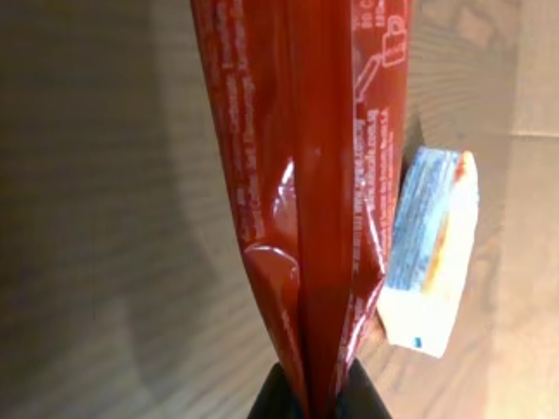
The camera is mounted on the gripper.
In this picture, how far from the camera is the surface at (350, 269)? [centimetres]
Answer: Approximately 7.8 cm
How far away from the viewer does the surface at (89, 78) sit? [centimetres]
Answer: Approximately 9.3 cm
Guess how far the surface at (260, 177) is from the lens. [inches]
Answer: Approximately 3.0 in
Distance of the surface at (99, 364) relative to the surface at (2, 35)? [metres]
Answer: Approximately 0.057 m
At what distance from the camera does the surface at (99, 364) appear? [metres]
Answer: Approximately 0.102 m
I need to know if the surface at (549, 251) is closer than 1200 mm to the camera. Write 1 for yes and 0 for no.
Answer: 1
